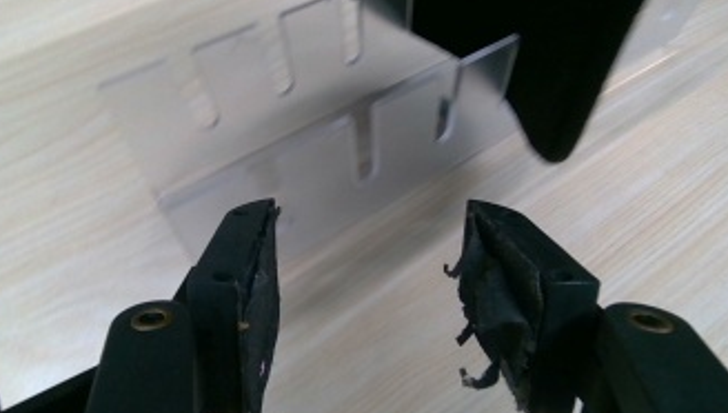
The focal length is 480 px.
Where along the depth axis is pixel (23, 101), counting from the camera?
26.7 centimeters
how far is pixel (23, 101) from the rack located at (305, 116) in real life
17.3 centimeters
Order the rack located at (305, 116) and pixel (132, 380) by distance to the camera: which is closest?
pixel (132, 380)
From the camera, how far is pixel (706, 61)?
29.2 centimeters
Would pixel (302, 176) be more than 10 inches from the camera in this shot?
nope
